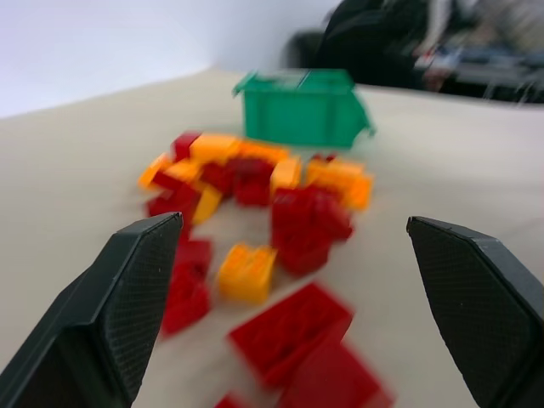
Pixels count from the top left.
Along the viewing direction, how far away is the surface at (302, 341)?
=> The surface at (302, 341) lies at roughly 5.9 inches from the camera.
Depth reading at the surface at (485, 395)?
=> The distance between the lens and the surface at (485, 395) is 2.7 inches.
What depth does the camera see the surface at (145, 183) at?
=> The surface at (145, 183) appears at a camera distance of 12.9 inches.
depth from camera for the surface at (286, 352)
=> The camera's distance to the surface at (286, 352) comes out to 5.7 inches.
